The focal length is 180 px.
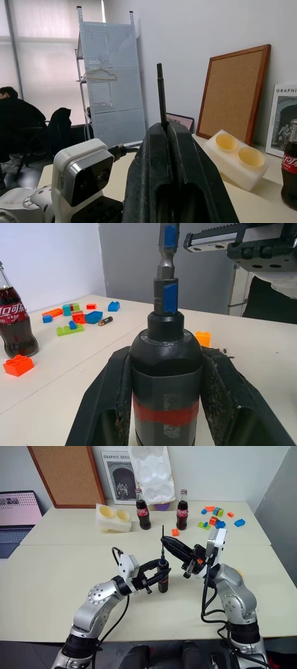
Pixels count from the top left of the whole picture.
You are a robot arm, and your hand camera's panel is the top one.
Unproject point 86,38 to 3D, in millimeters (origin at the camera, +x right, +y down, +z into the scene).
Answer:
(-471, -583, 1443)

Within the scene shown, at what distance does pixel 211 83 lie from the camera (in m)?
0.858

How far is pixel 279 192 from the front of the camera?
412mm

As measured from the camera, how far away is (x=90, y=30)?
1447mm

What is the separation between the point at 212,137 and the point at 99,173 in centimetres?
40.5

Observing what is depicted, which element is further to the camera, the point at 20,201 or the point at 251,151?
the point at 251,151

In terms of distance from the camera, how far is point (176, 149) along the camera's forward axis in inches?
2.78

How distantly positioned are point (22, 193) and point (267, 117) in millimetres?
744

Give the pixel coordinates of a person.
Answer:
(14, 126)

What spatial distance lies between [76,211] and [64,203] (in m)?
0.014

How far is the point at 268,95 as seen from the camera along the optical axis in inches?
25.68

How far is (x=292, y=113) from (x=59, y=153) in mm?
663

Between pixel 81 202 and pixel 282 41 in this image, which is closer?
pixel 81 202

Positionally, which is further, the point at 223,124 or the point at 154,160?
the point at 223,124

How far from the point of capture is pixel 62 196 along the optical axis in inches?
6.00

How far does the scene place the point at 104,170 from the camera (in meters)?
0.162

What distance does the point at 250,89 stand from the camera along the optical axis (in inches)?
26.35

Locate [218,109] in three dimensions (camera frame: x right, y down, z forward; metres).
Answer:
(0.320, -0.011, 0.801)
